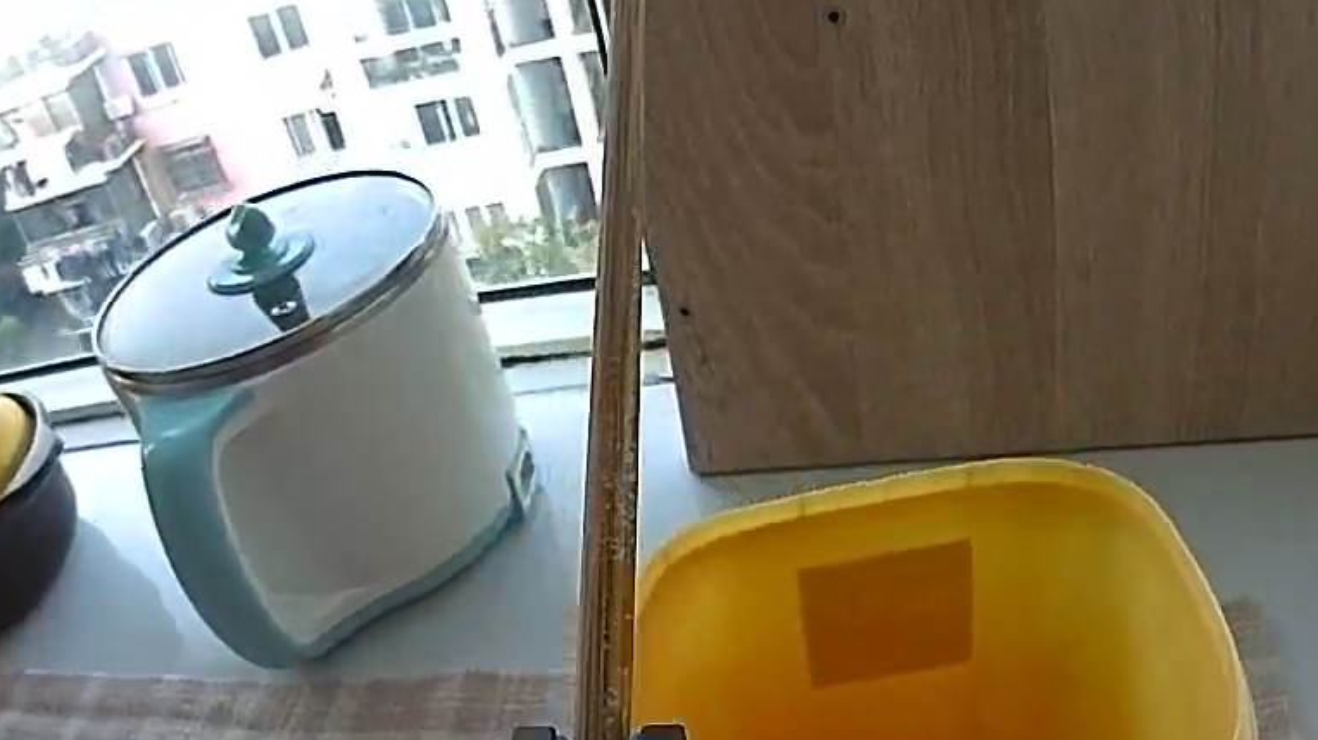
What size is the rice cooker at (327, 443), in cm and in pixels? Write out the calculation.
Physical span ≈ 18.6 cm
Edges: (242, 204), (387, 610)
Span in the image = √((387 − 242)² + (610 − 204)²) = 431 px
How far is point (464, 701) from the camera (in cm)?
42.6
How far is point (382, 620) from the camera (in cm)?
47.7
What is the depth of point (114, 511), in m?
0.596
